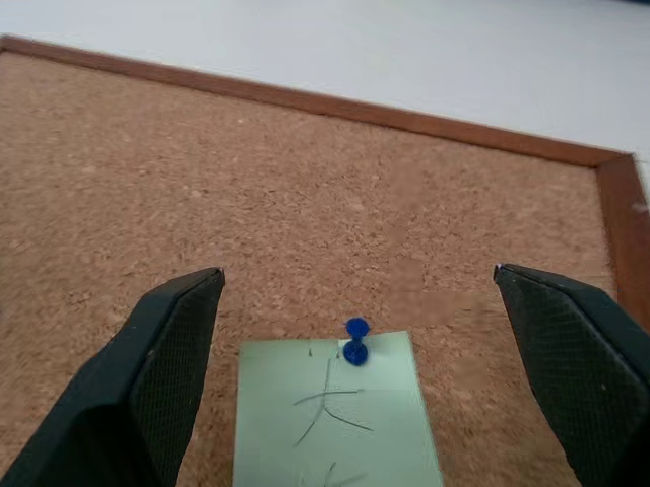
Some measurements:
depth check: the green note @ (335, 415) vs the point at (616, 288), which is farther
Of the green note @ (335, 415) and the point at (616, 288), the one sitting further away is the point at (616, 288).
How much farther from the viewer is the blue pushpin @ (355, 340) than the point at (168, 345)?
The extra depth of the blue pushpin @ (355, 340) over the point at (168, 345) is 4.6 cm.
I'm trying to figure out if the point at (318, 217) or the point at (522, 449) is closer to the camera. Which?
Comparing the point at (318, 217) with the point at (522, 449), the nearer to the camera is the point at (522, 449).
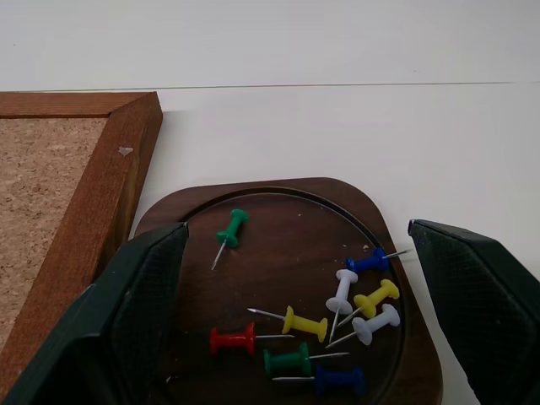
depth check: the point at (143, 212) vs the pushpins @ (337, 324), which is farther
Of the point at (143, 212) and the pushpins @ (337, 324), the one sitting further away is the point at (143, 212).
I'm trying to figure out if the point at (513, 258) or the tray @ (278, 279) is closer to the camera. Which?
Comparing the point at (513, 258) with the tray @ (278, 279), the nearer to the camera is the point at (513, 258).
